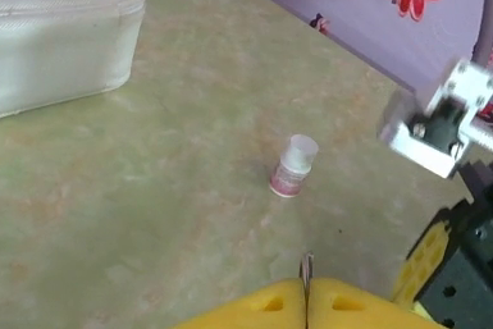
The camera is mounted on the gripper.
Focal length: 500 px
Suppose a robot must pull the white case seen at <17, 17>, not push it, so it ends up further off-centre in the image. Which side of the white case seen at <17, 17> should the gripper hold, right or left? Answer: left
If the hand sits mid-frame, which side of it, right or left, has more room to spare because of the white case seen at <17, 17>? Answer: right
